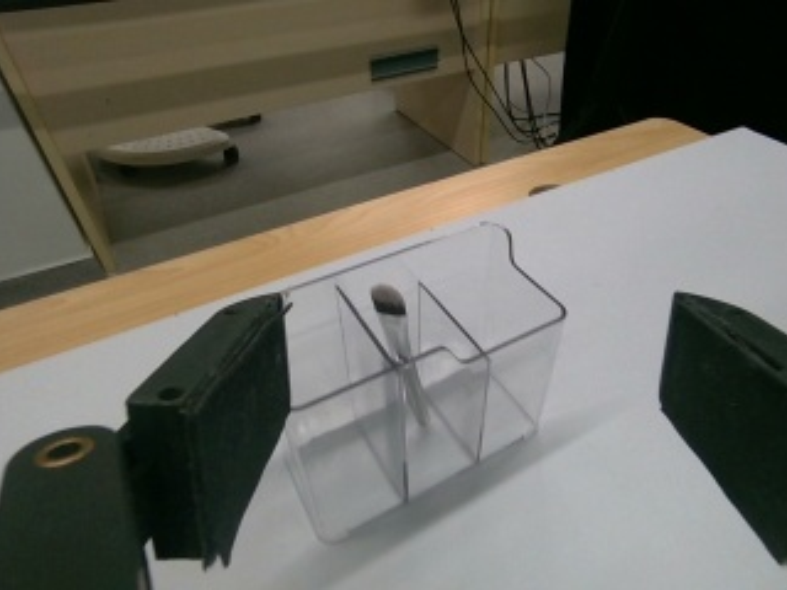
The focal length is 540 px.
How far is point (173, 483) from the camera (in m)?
0.066
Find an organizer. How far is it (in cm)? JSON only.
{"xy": [441, 379], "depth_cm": 20.9}
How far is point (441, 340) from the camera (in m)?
0.241
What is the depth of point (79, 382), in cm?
31.5
